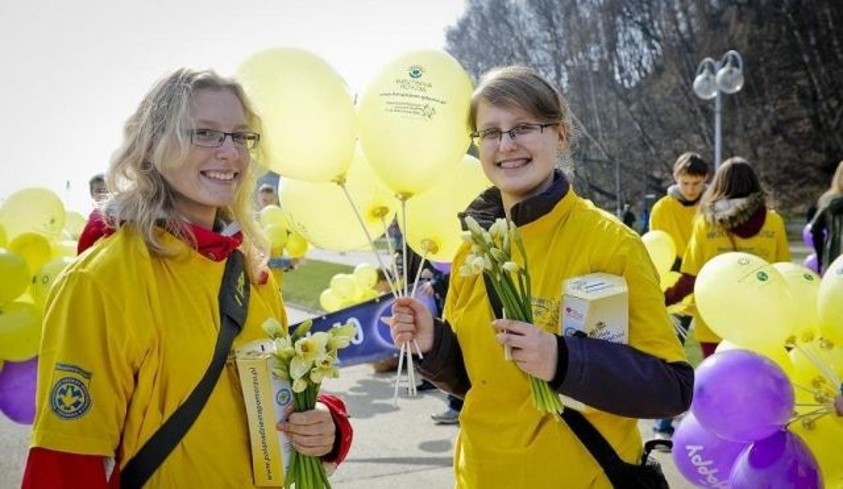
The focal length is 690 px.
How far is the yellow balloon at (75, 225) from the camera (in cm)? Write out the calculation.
Endpoints: (77, 211), (73, 240)
Physical size ≈ 24.8 cm
Size in pixels = sqrt((77 - 73)^2 + (240 - 211)^2) = 29 px
Depth = focal length * physical size / size in pixels = 690 * 24.8 / 29 = 590.1 cm
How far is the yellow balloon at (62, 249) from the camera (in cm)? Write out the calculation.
Endpoints: (51, 245), (76, 245)
Physical size ≈ 16.7 cm
Size in pixels = 76 - 51 = 25 px
Depth = focal length * physical size / size in pixels = 690 * 16.7 / 25 = 460.9 cm
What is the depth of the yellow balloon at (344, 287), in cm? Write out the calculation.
Endpoints: (329, 286), (357, 286)
Physical size ≈ 30.9 cm
Size in pixels = 357 - 329 = 28 px
Depth = focal length * physical size / size in pixels = 690 * 30.9 / 28 = 761.5 cm
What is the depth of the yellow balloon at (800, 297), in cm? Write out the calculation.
Endpoints: (792, 262), (812, 339)
Physical size ≈ 35.7 cm
Size in pixels = sqrt((812 - 792)^2 + (339 - 262)^2) = 80 px
Depth = focal length * physical size / size in pixels = 690 * 35.7 / 80 = 307.9 cm
